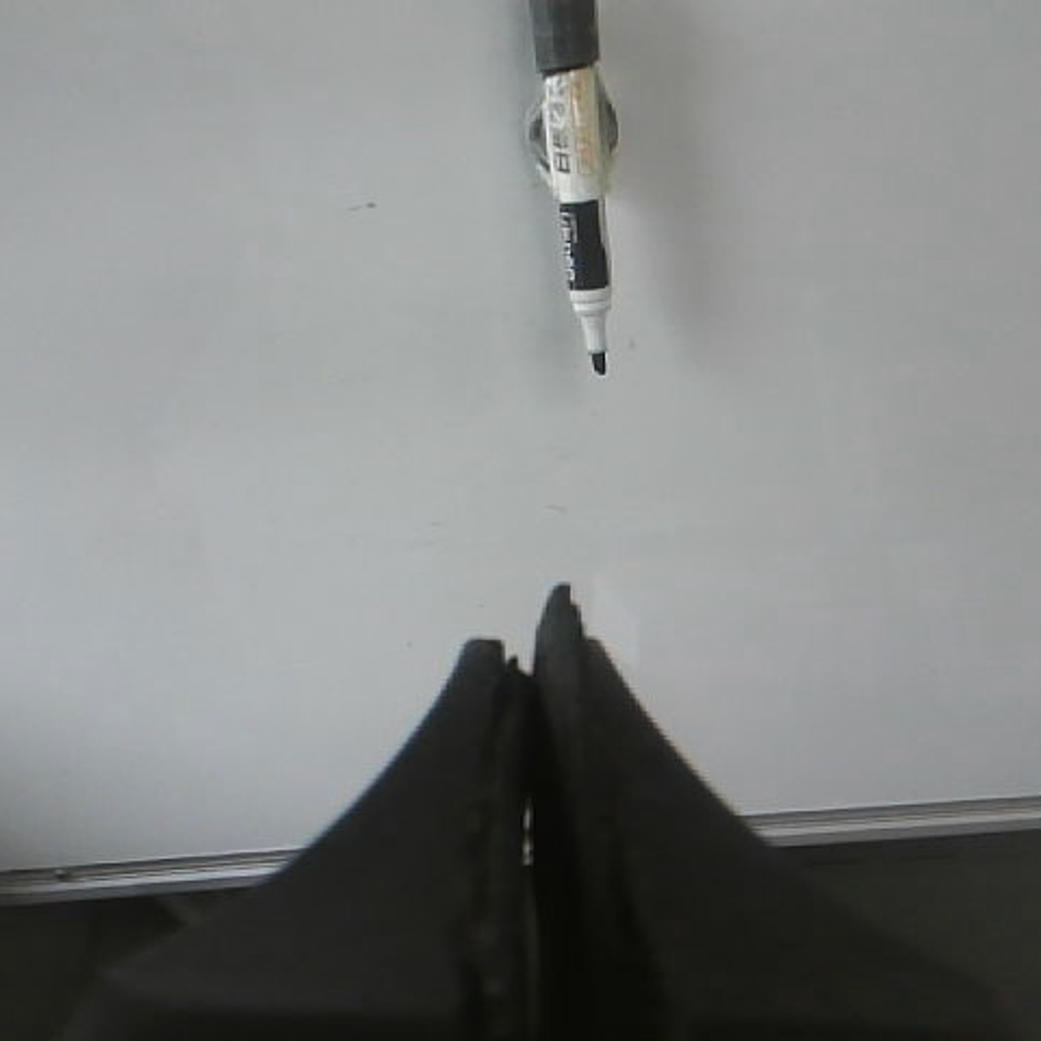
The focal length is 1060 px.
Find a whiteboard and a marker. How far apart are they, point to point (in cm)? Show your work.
Whiteboard: pixel (228, 421), depth ≈ 38.7 cm
Marker: pixel (571, 53), depth ≈ 32.0 cm
Offset in the image plane ≈ 16.3 cm
Depth offset = 38.7 - 32.0 = 6.7 cm
Distance = √(offset in the image plane² + depth offset²) = √(16.3² + 6.7²) = 17.6 cm
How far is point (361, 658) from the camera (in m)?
0.431
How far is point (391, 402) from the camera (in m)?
0.388
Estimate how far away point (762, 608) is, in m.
0.430
